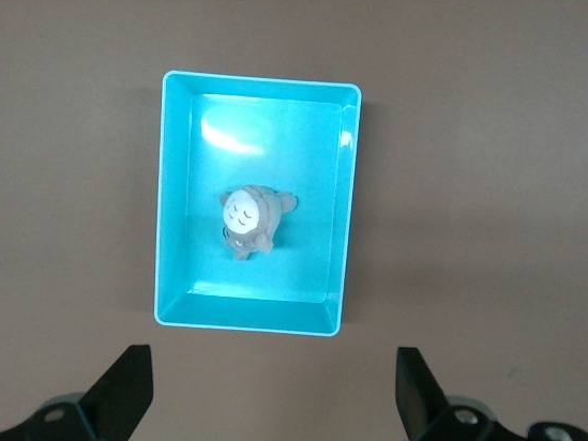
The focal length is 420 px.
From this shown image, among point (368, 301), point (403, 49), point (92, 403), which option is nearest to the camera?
point (92, 403)

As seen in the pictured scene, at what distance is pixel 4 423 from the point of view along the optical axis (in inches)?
26.50

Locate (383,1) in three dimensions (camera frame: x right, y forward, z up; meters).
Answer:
(0.128, 0.582, 0.312)

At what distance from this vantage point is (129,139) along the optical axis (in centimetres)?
61.0

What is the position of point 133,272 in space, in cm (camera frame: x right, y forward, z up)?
(-24.6, 63.8, -7.9)

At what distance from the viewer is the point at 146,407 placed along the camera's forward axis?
147 mm

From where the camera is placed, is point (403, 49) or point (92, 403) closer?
point (92, 403)

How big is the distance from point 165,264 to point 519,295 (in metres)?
0.536

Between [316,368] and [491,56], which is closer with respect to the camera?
[491,56]

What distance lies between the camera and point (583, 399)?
66.8 centimetres

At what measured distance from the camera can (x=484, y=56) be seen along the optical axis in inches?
23.31

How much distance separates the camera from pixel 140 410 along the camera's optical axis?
0.143 metres

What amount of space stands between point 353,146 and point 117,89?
1.165 ft

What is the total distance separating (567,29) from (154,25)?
0.595m

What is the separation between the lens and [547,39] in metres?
0.588

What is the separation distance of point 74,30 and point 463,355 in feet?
2.504

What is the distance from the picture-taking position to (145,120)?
60.7cm

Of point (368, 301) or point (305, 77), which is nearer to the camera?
point (305, 77)

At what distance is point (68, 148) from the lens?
0.612 metres

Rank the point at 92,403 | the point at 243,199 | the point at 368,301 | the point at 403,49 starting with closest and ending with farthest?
the point at 92,403
the point at 243,199
the point at 403,49
the point at 368,301

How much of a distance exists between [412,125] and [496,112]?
0.412 feet

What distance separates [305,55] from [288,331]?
1.269 ft

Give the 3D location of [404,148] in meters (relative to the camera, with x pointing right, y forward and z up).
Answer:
(0.164, 0.611, 0.107)
